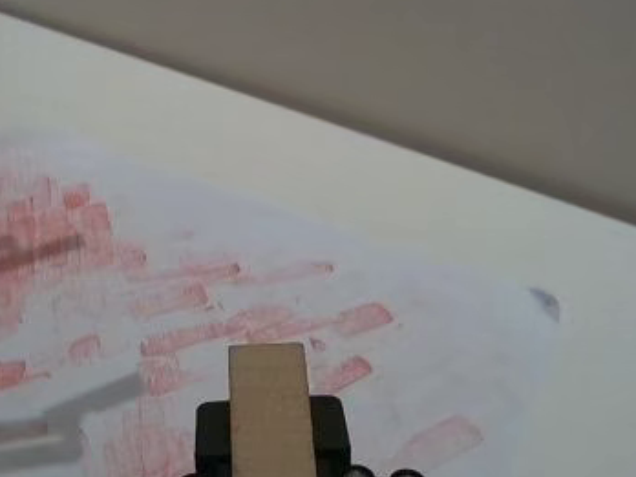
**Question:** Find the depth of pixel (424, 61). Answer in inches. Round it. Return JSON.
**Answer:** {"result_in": 13}

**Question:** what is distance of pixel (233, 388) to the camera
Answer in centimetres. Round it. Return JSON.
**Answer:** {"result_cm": 17}

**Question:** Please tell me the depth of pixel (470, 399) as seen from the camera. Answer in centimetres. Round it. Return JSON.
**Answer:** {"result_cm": 26}

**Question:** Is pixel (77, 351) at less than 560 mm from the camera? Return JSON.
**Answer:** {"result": true}

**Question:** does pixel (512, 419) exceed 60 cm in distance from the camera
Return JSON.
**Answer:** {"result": false}

